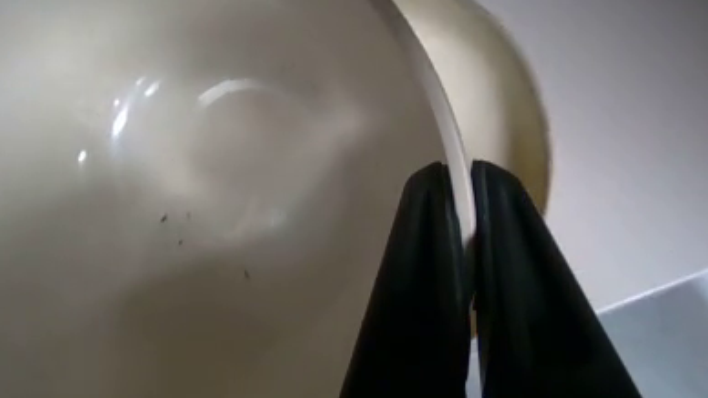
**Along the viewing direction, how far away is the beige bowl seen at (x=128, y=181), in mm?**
182 mm.

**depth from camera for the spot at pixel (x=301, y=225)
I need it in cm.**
17.5 cm.

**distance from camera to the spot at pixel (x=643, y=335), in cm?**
55.1 cm.

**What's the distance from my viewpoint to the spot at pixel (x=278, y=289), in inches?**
6.9 in.

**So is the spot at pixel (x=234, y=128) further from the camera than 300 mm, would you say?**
No.

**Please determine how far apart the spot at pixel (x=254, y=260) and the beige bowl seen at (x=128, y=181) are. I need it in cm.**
4.3 cm.

